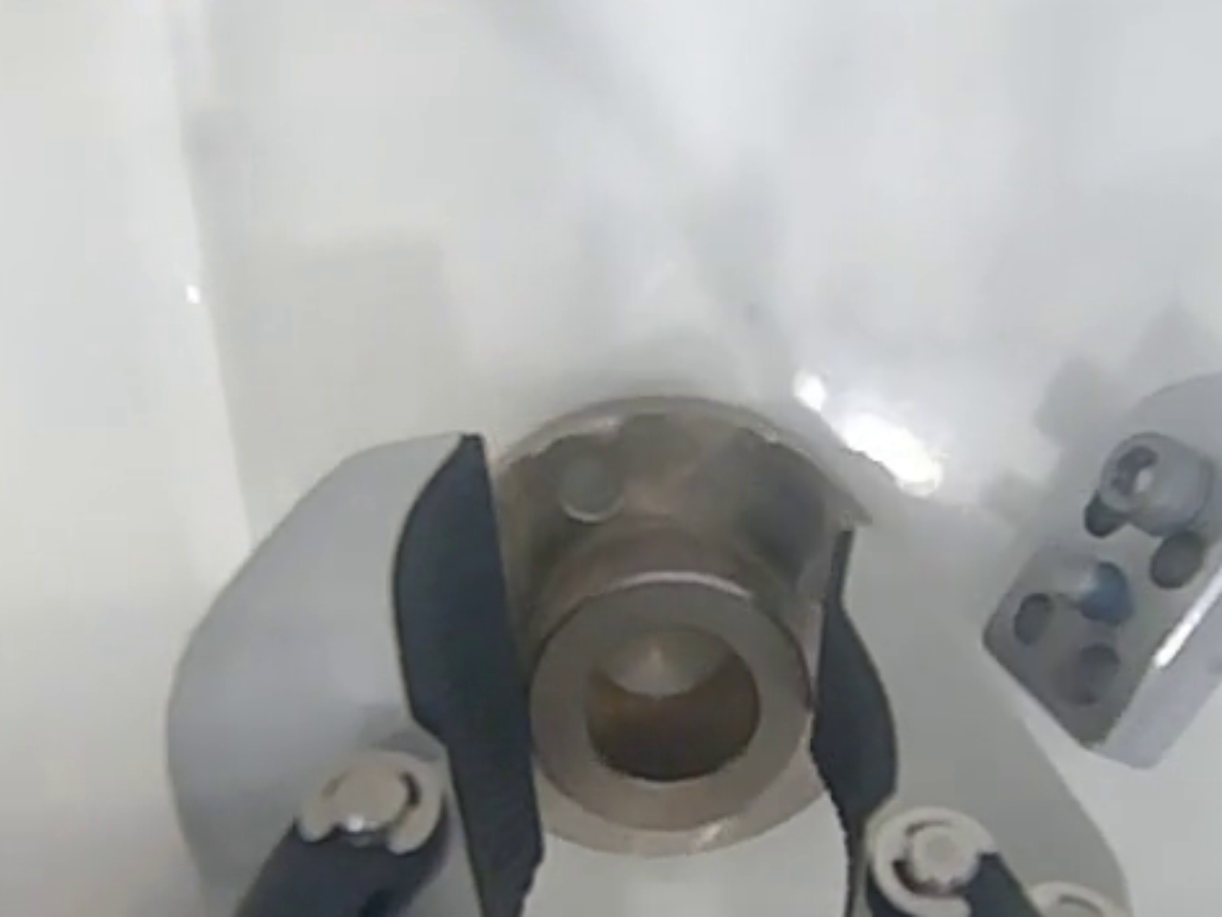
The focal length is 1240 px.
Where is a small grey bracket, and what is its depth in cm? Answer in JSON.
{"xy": [1215, 490], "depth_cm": 13.5}
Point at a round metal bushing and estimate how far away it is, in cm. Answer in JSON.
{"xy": [664, 537], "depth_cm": 13.4}
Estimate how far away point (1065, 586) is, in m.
0.145
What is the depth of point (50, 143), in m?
0.131
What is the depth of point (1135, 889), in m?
0.167
